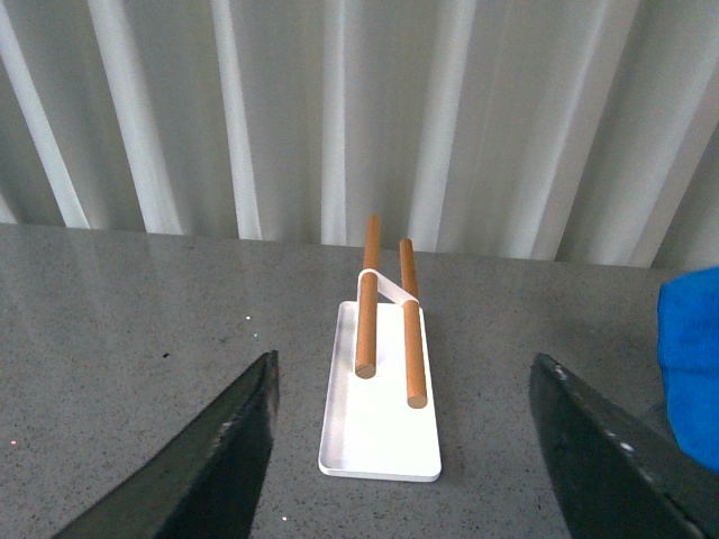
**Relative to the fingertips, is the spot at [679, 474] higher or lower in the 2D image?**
Lower.

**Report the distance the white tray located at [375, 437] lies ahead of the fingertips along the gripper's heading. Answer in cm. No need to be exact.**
21 cm.

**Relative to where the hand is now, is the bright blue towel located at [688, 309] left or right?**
Right.

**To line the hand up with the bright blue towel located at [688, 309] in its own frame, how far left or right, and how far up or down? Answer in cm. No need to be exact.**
Right: 27 cm, down: 14 cm.

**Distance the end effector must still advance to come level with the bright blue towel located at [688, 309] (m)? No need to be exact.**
0.23 m.

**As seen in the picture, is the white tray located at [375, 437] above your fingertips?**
No.

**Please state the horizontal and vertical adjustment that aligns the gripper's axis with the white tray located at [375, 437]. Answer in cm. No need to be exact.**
Right: 1 cm, down: 27 cm.

